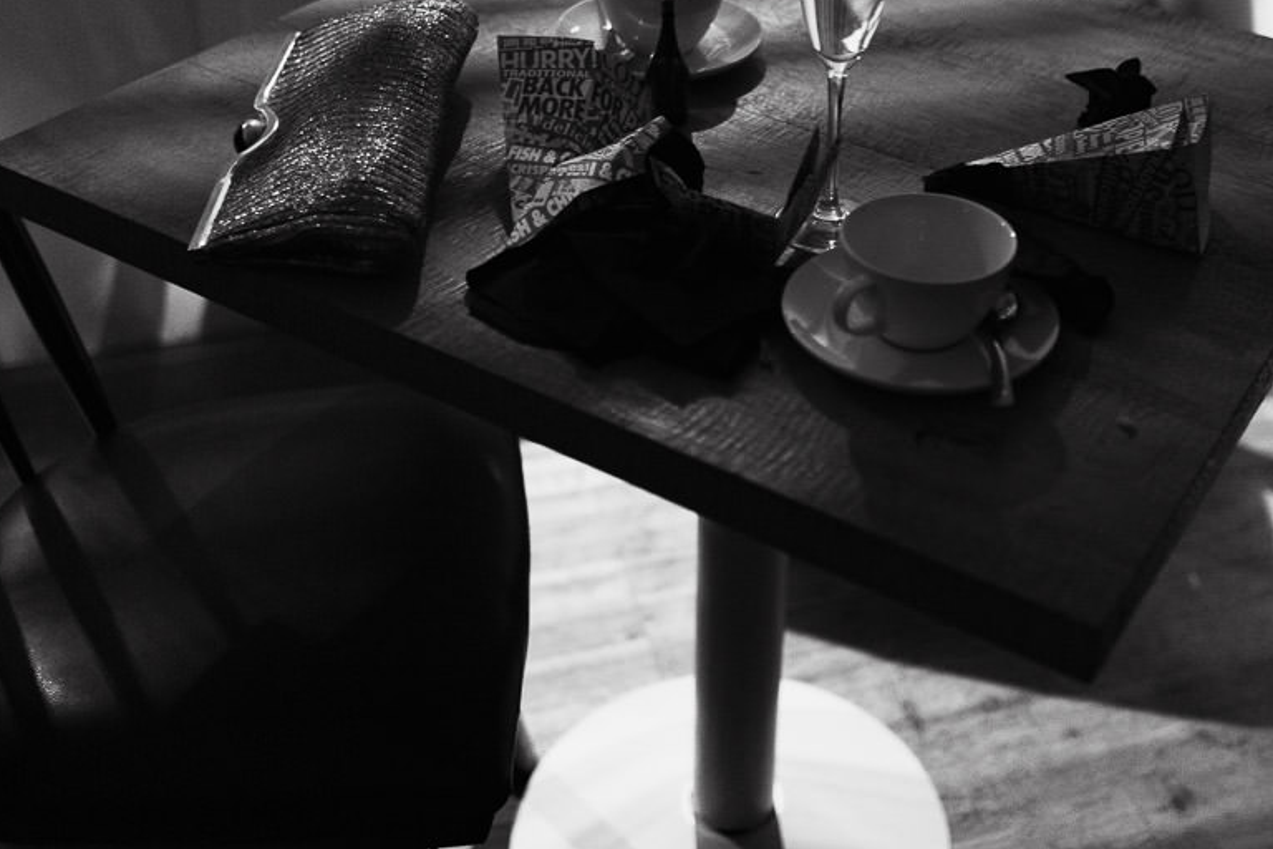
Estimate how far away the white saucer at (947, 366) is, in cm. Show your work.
Opposite edges: (780, 302), (1050, 356)
Physical span ≈ 17.0 cm
Apparent span = √((1050 - 780)² + (356 - 302)²) = 275 px
Focal length ≈ 1650 px
Depth = focal length · physical span / apparent span = 1650 · 17.0 / 275 = 102.0 cm
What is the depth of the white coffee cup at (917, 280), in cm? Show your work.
Opposite edges: (839, 249), (1017, 249)
Physical span ≈ 11.2 cm
Apparent span = 1017 - 839 = 178 px
Depth = focal length · physical span / apparent span = 1650 · 11.2 / 178 = 103.8 cm
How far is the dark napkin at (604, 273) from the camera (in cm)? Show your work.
Opposite edges: (467, 275), (777, 311)
Physical span ≈ 20.1 cm
Apparent span = √((777 - 467)² + (311 - 275)²) = 312 px
Depth = focal length · physical span / apparent span = 1650 · 20.1 / 312 = 106.3 cm
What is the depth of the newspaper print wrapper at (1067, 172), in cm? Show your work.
Opposite edges: (924, 179), (1205, 246)
Physical span ≈ 20.3 cm
Apparent span = √((1205 - 924)² + (246 - 179)²) = 289 px
Depth = focal length · physical span / apparent span = 1650 · 20.3 / 289 = 115.9 cm
